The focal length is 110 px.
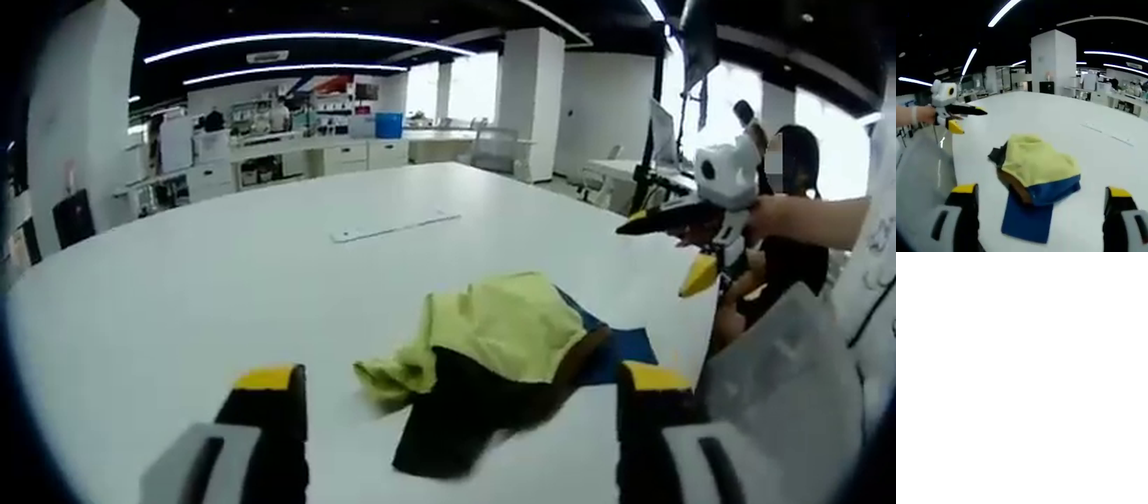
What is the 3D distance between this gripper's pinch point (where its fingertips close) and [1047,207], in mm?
108

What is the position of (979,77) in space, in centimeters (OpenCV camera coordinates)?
(-224.1, -245.8, 493.9)

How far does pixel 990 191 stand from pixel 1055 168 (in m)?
0.162

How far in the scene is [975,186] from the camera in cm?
8.9

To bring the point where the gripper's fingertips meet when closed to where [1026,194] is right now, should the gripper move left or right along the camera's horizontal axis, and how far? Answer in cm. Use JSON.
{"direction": "left", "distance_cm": 2.8}

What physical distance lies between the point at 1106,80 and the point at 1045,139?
208.24 inches

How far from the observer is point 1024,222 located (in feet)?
0.481

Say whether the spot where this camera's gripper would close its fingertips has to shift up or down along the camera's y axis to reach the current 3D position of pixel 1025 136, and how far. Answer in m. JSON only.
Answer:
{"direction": "up", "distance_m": 0.035}

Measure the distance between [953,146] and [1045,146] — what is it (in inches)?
16.78

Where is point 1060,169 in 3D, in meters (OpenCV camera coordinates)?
(0.078, 0.090, 0.206)

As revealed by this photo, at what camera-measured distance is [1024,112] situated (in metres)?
0.718

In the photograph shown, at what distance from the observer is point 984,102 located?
4.272 feet

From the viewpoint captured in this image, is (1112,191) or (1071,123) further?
(1071,123)

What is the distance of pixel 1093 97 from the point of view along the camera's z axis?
1903 millimetres

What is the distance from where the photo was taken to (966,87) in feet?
15.707

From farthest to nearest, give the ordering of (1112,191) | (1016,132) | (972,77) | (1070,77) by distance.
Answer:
(972,77) > (1070,77) > (1016,132) > (1112,191)

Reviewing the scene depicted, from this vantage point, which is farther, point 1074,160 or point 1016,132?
point 1016,132

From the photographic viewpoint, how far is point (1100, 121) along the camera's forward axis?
0.512 metres

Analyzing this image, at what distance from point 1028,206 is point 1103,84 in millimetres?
2463

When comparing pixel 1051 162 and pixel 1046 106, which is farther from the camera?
pixel 1046 106

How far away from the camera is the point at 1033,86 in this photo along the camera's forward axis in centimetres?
315.4

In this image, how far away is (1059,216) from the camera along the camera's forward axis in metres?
0.146

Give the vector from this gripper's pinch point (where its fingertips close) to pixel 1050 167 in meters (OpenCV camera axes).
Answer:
(0.028, 0.022, 0.092)

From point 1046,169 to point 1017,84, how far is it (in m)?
5.645

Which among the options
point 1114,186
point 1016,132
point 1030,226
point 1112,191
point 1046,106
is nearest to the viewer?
point 1112,191

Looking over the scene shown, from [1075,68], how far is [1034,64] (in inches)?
47.06

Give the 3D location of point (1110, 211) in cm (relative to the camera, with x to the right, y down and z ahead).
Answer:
(6.2, 6.3, 4.1)
